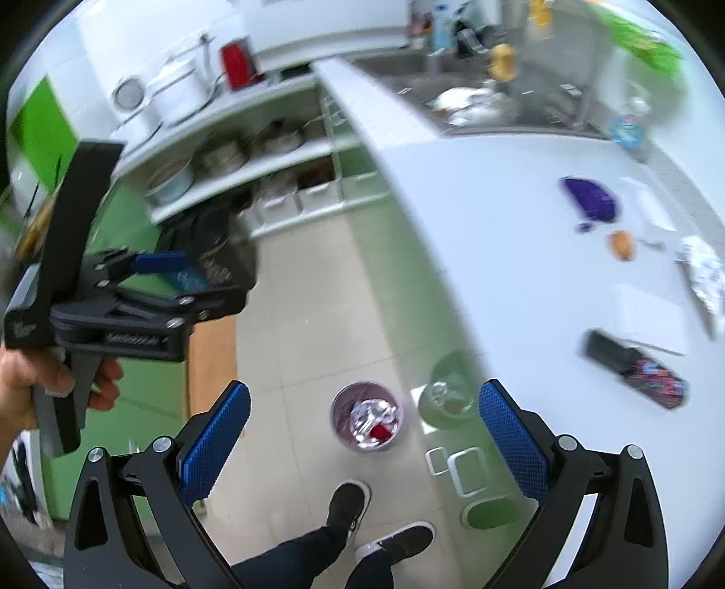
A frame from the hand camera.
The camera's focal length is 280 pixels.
Find the depth of point column 533, row 139.
28.7 centimetres

Distance between point column 199, row 273 and point column 513, row 162 please
117.7 centimetres

Find how much deeper point column 286, row 196 is than point column 396, row 451 in this image.
34.7 centimetres

